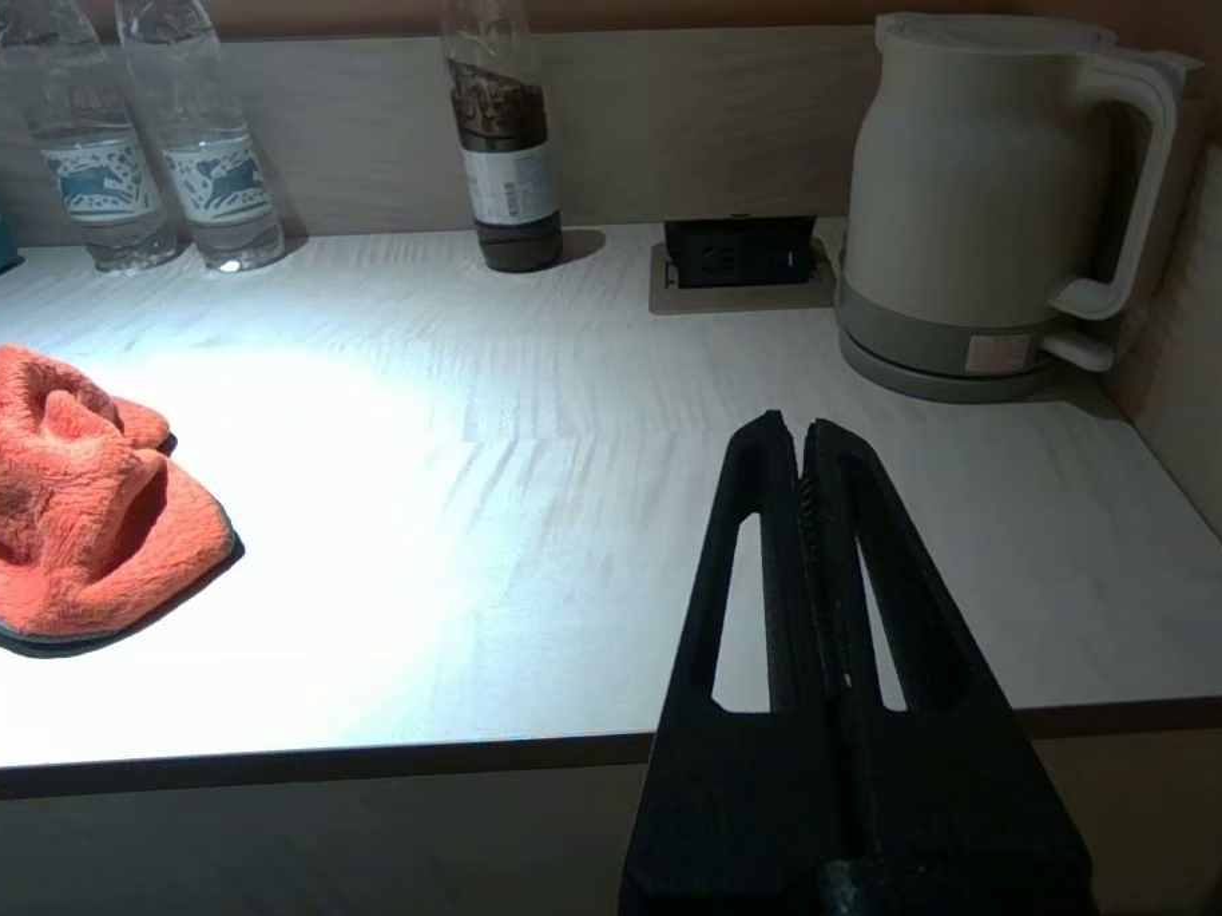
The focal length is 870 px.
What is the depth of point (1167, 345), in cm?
43.9
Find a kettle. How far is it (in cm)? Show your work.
Location: (968, 292)
Endpoints: (852, 190), (1153, 230)
Size in pixels = √((1153 - 852)² + (230 - 190)²) = 304 px
Physical size ≈ 16.3 cm
Depth = focal length · physical size / size in pixels = 870 · 16.3 / 304 = 46.6 cm
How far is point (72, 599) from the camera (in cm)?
35.3
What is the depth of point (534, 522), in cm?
42.6
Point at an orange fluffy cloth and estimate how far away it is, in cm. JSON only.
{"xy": [107, 532], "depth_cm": 37.0}
